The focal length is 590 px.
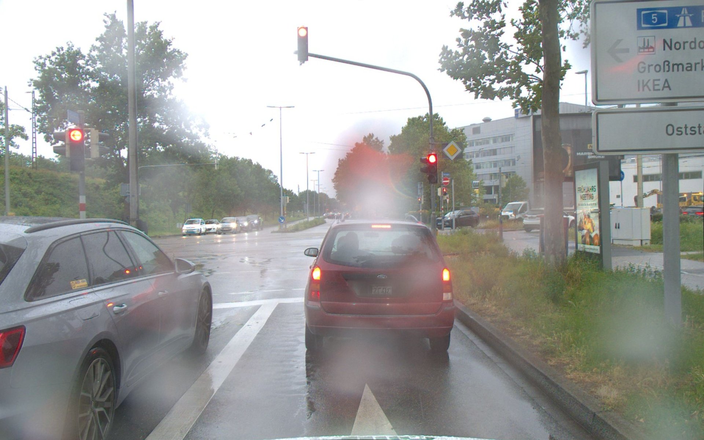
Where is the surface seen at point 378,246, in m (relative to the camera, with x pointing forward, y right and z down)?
(6.12, 0.22, 0.30)

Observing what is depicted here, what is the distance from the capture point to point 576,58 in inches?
273

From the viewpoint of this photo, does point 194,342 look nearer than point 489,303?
Yes

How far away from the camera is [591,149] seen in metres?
6.99

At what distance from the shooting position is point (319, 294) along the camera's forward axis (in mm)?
6179

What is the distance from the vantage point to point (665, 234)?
22522 mm

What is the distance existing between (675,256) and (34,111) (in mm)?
64096

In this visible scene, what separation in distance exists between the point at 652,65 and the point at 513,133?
167 centimetres

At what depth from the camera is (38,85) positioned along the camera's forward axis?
2300 inches

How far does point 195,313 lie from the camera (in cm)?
593

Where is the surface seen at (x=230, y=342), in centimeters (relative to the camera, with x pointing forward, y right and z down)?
(692, -149, 140)

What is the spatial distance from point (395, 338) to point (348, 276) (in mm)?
772

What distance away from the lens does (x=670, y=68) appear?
6719 millimetres

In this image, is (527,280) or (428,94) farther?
(428,94)

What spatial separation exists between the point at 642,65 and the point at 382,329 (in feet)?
13.5

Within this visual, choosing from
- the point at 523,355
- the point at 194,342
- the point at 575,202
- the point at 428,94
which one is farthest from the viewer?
the point at 428,94

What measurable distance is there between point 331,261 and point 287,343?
0.91m

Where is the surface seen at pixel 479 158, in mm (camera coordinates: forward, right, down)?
(7258, 1485, -678)

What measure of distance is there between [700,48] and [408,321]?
14.6 feet

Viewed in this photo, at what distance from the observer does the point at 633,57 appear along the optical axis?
6.74 meters

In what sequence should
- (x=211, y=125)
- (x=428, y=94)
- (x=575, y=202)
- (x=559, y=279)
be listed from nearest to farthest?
(x=575, y=202)
(x=559, y=279)
(x=428, y=94)
(x=211, y=125)

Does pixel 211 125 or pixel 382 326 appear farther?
pixel 211 125

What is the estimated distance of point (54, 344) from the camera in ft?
10.2
